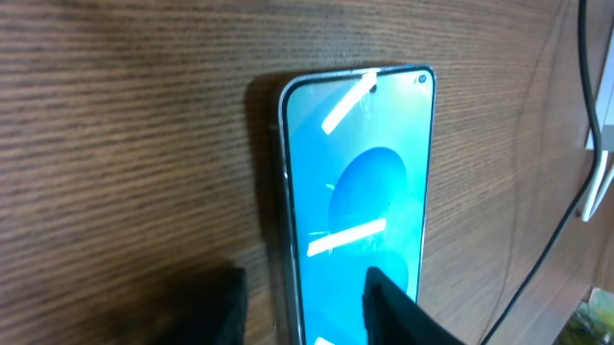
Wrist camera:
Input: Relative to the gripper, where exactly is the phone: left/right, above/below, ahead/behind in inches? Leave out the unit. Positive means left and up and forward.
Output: (-0.6, +1.6, +1.0)
